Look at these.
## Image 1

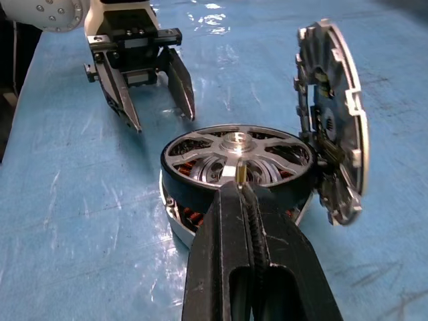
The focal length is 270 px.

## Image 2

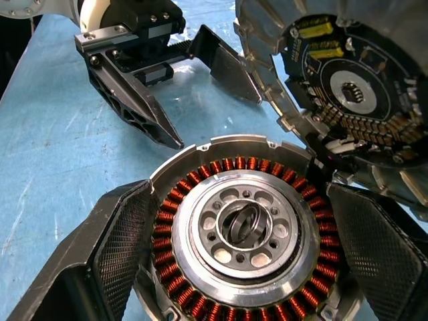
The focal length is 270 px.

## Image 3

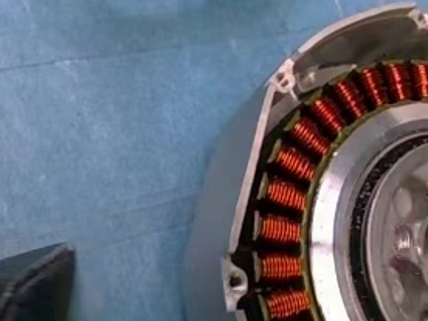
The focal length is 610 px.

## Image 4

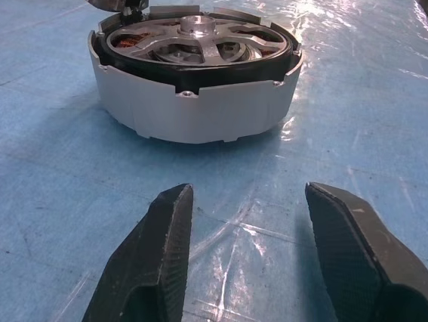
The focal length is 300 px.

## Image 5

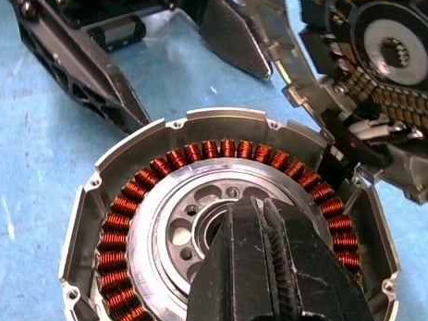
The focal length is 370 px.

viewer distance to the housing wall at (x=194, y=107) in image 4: 0.11 meters
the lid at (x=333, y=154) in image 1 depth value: 0.12 meters
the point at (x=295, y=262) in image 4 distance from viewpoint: 0.09 meters
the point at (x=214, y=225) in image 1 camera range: 0.07 meters
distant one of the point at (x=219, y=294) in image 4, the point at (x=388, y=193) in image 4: the point at (x=388, y=193) in image 4
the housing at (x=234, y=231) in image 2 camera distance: 0.10 meters
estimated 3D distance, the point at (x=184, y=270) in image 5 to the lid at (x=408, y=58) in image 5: 0.07 meters
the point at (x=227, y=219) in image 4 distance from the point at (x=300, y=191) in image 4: 0.03 meters
